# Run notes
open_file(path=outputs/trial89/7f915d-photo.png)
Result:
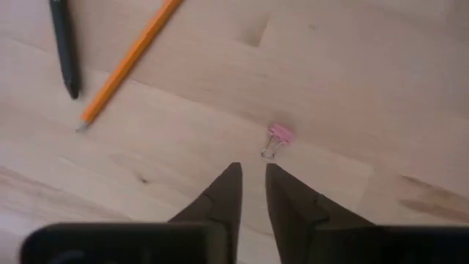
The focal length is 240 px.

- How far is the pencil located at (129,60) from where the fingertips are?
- 4.6 inches.
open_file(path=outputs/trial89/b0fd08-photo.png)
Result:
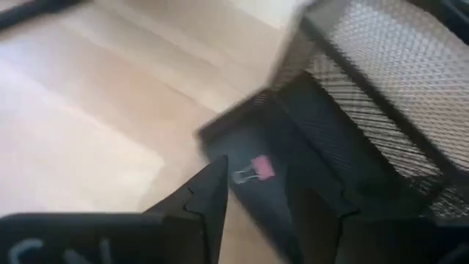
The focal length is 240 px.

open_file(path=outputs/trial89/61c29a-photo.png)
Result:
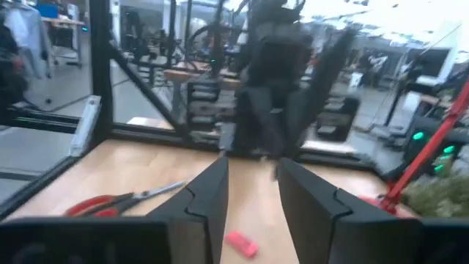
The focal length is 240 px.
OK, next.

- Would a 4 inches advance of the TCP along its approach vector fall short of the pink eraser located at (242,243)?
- Yes.
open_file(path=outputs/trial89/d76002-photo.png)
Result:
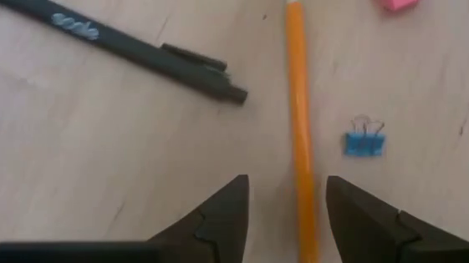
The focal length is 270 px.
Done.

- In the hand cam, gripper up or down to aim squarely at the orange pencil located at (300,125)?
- Up.
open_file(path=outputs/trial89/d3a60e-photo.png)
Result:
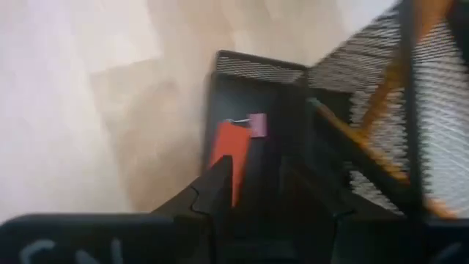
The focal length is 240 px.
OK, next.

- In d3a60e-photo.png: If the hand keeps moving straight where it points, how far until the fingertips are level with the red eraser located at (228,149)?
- 1.0 inches.
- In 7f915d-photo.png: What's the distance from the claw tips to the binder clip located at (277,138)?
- 2.1 inches.
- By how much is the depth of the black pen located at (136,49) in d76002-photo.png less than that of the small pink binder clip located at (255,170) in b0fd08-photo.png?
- 2.4 inches.
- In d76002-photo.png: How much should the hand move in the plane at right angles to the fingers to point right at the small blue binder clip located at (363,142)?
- Right 1.3 inches / up 0.7 inches.
